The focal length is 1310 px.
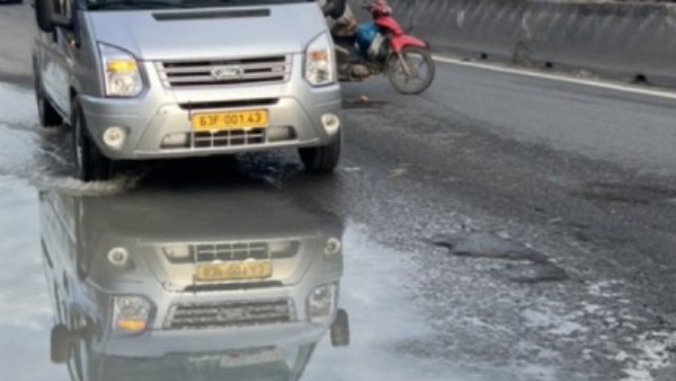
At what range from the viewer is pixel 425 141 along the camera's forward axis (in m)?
11.4

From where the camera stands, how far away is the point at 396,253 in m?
7.46

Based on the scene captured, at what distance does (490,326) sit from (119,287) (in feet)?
6.44

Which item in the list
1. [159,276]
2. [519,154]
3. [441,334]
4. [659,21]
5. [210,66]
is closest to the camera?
[441,334]

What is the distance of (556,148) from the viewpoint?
10.8 metres

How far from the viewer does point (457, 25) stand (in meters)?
21.3

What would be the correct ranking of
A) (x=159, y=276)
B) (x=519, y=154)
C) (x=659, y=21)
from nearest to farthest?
(x=159, y=276) → (x=519, y=154) → (x=659, y=21)

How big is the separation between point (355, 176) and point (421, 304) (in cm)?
359

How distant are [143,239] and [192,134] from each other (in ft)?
4.17

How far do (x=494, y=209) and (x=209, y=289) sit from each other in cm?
249

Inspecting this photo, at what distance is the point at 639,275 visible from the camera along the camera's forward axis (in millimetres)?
6830

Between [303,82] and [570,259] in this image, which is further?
[303,82]

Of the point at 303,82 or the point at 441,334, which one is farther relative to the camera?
the point at 303,82

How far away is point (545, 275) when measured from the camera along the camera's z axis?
6.87 meters

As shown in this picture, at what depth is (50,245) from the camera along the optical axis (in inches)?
306

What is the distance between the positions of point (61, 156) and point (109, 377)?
6046mm

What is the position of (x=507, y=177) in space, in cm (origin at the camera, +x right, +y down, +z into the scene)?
(123, -9, 954)

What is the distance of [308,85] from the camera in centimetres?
920

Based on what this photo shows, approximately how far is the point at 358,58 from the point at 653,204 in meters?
6.61

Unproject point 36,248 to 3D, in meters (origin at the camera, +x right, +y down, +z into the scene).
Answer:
(-1.78, 0.34, 7.71)

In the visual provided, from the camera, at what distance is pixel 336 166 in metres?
10.2

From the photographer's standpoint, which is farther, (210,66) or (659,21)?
(659,21)

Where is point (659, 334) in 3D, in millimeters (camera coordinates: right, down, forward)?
(1412, 633, 5824)
